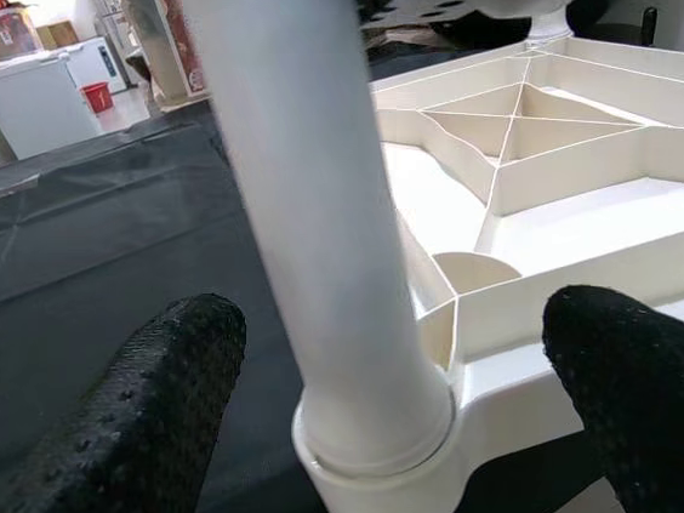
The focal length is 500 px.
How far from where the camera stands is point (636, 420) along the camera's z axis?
70 mm

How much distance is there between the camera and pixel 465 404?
6.28 inches

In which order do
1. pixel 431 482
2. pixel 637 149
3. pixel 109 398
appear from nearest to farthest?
pixel 109 398, pixel 431 482, pixel 637 149

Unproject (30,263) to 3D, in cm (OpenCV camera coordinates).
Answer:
(-26.1, 0.6, 42.3)

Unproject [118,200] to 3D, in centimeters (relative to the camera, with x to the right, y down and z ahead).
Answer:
(-22.5, -5.6, 50.6)

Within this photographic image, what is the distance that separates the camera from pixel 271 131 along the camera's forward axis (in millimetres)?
100

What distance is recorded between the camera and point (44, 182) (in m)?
0.607

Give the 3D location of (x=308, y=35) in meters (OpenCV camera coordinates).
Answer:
(-0.006, -0.042, 0.094)

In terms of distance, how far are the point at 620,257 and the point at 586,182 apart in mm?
128

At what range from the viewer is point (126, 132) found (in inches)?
27.89

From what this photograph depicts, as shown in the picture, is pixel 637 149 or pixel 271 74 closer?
pixel 271 74

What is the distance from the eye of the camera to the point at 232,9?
9.1 cm

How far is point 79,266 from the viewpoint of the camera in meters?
0.404

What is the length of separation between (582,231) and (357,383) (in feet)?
0.585

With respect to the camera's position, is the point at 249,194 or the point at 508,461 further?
the point at 508,461

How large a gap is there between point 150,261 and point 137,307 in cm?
5.7

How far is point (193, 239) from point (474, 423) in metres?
0.296

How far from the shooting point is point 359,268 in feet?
0.371

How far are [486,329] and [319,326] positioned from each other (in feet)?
0.261

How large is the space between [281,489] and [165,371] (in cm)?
13.8

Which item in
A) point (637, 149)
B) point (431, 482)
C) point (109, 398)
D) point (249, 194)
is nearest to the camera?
point (109, 398)

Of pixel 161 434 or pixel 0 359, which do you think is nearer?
pixel 161 434

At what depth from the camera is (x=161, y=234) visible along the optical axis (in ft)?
1.372
